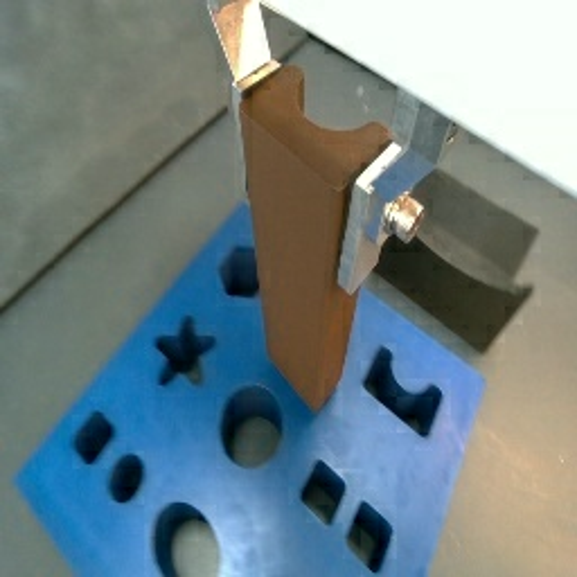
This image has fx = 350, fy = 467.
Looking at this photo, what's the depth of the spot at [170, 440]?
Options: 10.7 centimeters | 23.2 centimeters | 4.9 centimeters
23.2 centimeters
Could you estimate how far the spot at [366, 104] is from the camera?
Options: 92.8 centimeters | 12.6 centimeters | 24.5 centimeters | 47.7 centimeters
47.7 centimeters
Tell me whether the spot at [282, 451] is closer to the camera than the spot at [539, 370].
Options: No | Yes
Yes
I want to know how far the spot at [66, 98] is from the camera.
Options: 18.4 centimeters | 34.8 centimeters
34.8 centimeters
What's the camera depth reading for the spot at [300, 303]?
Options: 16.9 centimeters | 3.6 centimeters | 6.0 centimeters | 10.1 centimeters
16.9 centimeters
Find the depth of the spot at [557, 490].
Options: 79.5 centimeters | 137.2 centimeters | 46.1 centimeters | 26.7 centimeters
26.7 centimeters
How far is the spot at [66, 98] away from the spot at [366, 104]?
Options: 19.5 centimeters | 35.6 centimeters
35.6 centimeters
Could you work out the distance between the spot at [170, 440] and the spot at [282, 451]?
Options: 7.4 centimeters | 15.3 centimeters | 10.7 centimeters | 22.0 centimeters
7.4 centimeters
